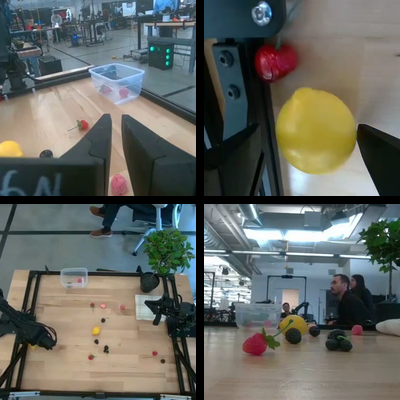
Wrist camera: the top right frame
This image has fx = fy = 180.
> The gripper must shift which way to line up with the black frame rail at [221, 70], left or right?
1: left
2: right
1
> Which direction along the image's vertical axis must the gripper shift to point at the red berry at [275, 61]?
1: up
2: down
1
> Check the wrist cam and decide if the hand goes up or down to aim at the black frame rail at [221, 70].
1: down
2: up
2
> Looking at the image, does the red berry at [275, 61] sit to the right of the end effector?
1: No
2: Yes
1
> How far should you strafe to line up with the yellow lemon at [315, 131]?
Right: 4mm.
